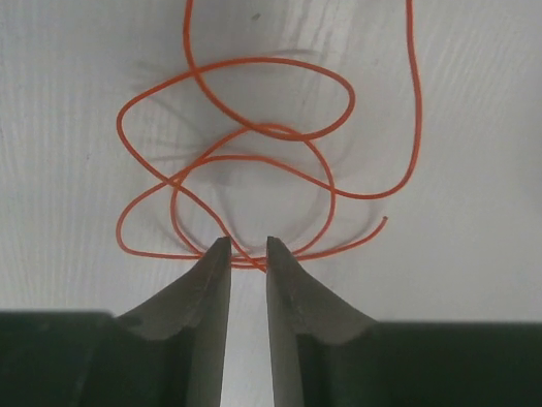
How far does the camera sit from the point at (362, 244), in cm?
19.8 centimeters
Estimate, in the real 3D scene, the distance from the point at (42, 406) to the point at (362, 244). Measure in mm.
180 millimeters
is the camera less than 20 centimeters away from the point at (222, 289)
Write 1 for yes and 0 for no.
1
